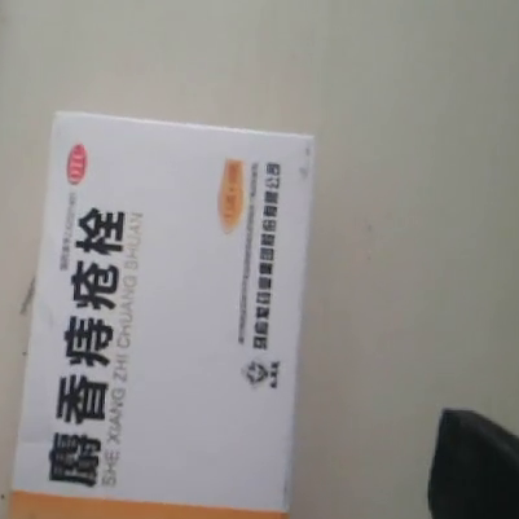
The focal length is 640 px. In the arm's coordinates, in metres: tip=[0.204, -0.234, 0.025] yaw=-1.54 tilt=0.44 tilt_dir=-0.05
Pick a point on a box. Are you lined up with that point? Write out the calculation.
Box: at (175, 337)
Spot straight below the gripper: (192, 451)
Offset right in the image: about -0.003 m
Offset up in the image: about 0.021 m
Image right, in the arm's axes = (cos(yaw), sin(yaw)) = (cos(-1.54), sin(-1.54)) = (0.031, -1.000)
Image up, in the arm's axes = (-sin(yaw), cos(yaw)) = (1.000, 0.031)
Move = offset right * image right + offset up * image up = -0.003 * (0.031, -1.000) + 0.021 * (1.000, 0.031) = (0.021, 0.004) m
New position = tip + move = (0.204, -0.234) + (0.021, 0.004) = (0.225, -0.230) m
Length of the move = sqrt(0.021^2 + 0.004^2) = 0.021 m
Lined up (within 0.02 m)? 0.021 >= 0.02, so no
